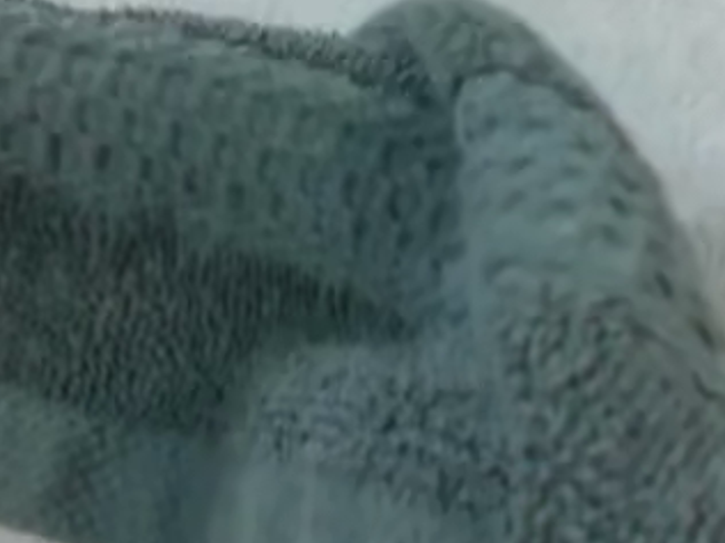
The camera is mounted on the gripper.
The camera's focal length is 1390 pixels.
The surface at (x=705, y=257) and the surface at (x=673, y=5): distance?
a: 13.6cm b: 7.9cm
b
What is the true 3D distance from the surface at (x=712, y=79) to the surface at (x=625, y=44)?
a: 2.9cm b: 4.2cm
a
Compute the depth of the surface at (x=336, y=21) in camera coordinates.
a: 44.7cm b: 62.9cm
a
What distance separates the surface at (x=712, y=79) from the camera?
a: 236.3cm b: 38.9cm c: 70.9cm d: 129.5cm
b
The surface at (x=673, y=5) — depth?
a: 40.1cm b: 152.4cm c: 78.2cm d: 20.6cm
a
